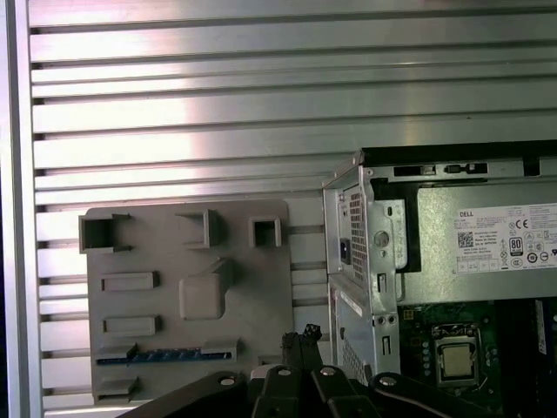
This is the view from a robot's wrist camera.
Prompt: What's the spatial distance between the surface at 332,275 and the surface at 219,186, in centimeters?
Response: 15.4cm

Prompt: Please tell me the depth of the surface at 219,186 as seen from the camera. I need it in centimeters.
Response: 38.2cm

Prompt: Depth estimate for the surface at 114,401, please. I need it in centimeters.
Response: 34.3cm

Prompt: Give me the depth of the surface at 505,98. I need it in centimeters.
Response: 39.1cm

